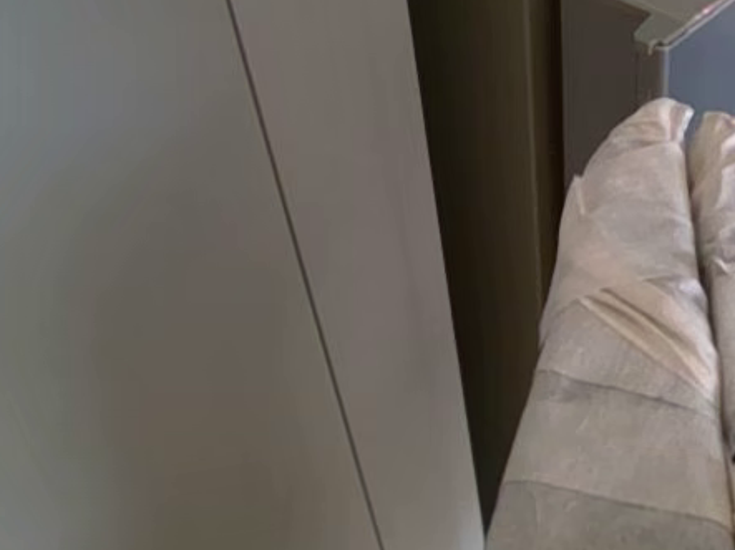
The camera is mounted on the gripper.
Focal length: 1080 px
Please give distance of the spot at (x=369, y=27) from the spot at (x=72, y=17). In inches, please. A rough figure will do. ~4 inches
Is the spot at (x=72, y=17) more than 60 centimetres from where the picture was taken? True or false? false
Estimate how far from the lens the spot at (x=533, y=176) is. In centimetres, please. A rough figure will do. ~45 centimetres
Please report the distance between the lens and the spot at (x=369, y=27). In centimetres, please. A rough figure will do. ~38 centimetres
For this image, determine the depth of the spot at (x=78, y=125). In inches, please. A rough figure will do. ~13 inches
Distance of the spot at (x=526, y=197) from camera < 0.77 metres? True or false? true
